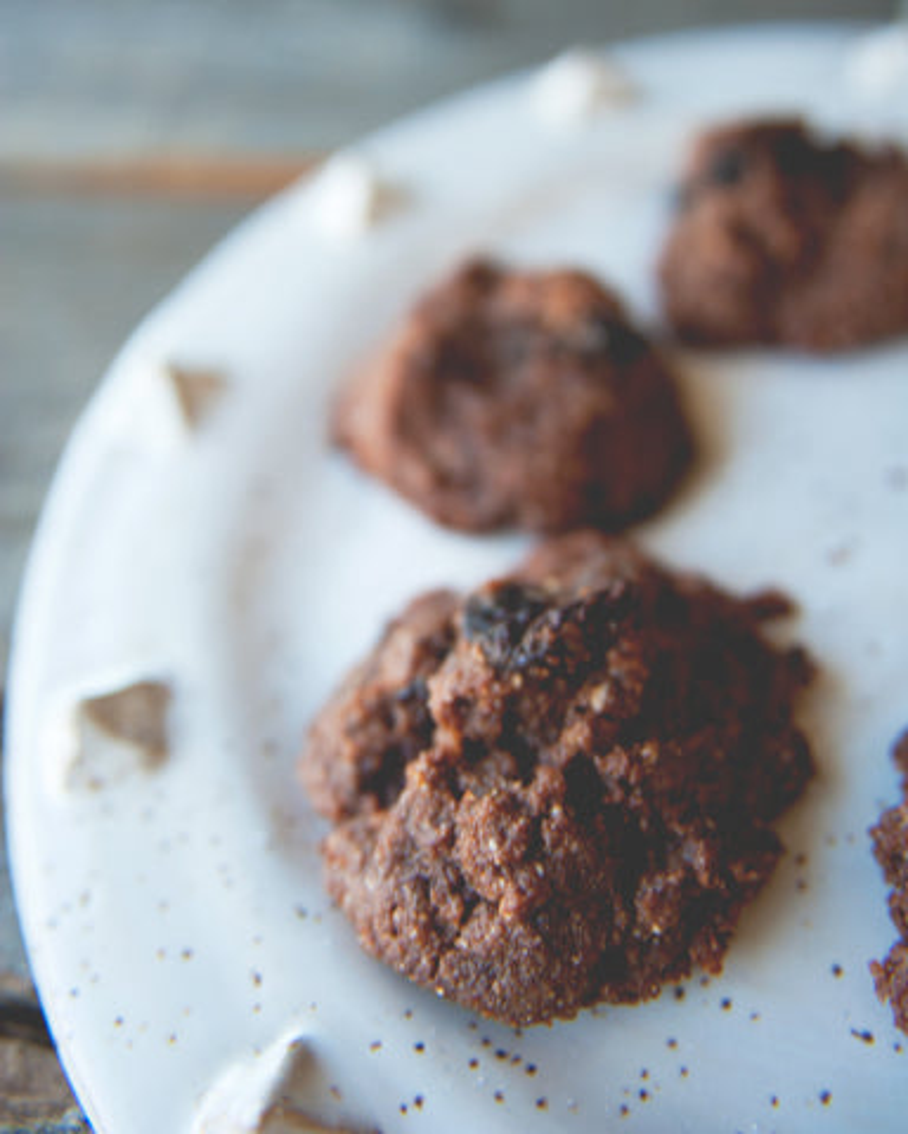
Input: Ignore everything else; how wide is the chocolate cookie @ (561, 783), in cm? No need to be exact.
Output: 6
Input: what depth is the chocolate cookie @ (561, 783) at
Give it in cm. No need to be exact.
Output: 20
